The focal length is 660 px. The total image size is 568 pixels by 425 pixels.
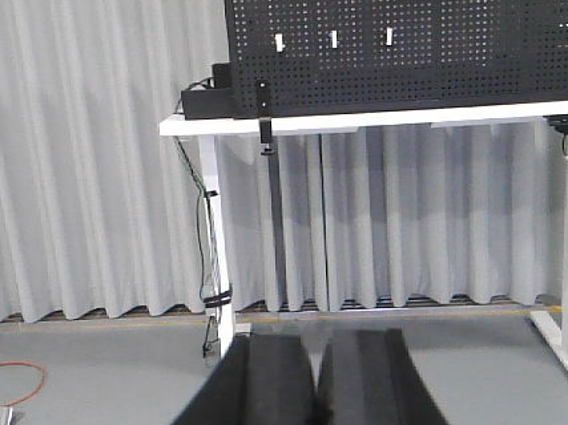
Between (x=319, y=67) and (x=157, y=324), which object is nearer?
(x=319, y=67)

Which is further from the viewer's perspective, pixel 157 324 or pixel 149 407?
pixel 157 324

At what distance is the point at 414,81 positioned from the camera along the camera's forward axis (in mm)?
1523

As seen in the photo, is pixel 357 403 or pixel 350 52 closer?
pixel 357 403

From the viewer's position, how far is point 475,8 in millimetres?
1474

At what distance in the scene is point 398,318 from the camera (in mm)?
2348

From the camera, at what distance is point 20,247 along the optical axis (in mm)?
2441

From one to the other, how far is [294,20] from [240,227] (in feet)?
3.377

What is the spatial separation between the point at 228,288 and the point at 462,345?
2.635 feet

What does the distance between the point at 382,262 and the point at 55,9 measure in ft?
4.626

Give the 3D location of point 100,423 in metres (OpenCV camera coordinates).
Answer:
(-0.504, 0.581, 1.848)

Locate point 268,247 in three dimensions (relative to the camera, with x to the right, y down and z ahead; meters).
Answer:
(-0.056, 0.127, 2.353)

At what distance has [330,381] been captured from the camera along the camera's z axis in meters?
0.099

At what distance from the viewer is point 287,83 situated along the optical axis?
1534 millimetres

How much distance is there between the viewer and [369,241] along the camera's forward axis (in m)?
2.323

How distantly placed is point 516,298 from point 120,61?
1.618 metres

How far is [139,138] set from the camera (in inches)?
90.92

